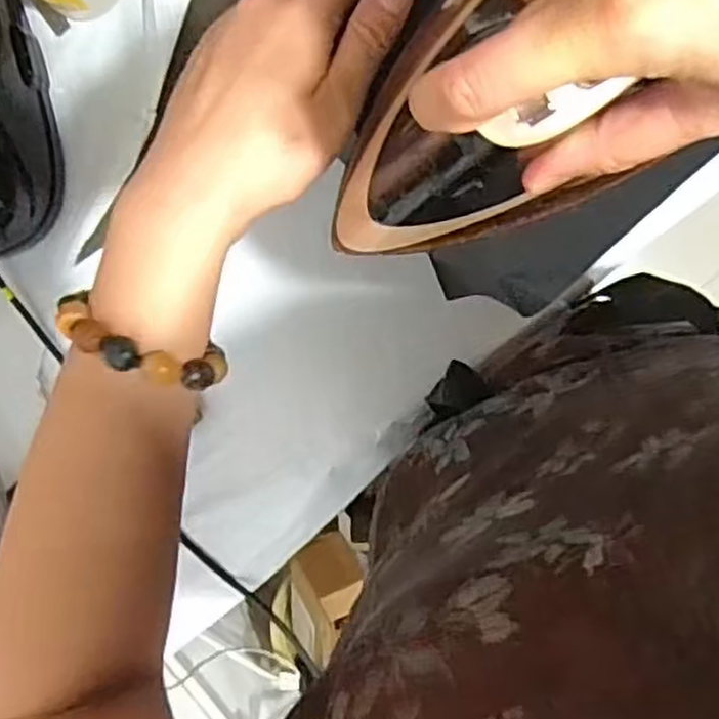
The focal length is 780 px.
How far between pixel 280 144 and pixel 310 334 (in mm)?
387

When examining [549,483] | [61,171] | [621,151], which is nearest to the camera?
[621,151]

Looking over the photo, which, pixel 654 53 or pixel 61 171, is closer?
pixel 654 53

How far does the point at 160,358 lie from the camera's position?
0.302 meters

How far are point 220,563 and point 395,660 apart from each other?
485 millimetres

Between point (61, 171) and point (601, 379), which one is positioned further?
point (61, 171)

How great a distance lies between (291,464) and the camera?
682 mm

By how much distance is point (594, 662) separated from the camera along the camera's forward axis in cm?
22.0

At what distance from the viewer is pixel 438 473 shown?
43.2 cm

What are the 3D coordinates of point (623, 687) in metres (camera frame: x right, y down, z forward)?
(0.066, 0.082, 0.210)

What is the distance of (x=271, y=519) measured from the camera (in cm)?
69.3

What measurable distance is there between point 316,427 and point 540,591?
455 millimetres

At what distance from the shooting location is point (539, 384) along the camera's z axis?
1.406ft

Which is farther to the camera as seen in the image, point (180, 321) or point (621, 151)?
point (180, 321)

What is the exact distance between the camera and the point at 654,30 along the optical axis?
17.4cm

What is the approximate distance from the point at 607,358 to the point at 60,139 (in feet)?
1.680

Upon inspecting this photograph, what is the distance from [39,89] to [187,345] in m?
0.452

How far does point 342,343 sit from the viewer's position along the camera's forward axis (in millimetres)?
696

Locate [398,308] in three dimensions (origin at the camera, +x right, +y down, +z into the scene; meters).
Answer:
(0.034, -0.047, 0.701)

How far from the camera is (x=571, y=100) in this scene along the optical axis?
0.683ft

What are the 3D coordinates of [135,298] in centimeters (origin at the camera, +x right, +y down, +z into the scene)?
(-8.9, -2.5, 30.5)

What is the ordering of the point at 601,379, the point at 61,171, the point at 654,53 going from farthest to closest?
the point at 61,171
the point at 601,379
the point at 654,53

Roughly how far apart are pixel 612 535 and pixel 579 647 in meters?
0.039
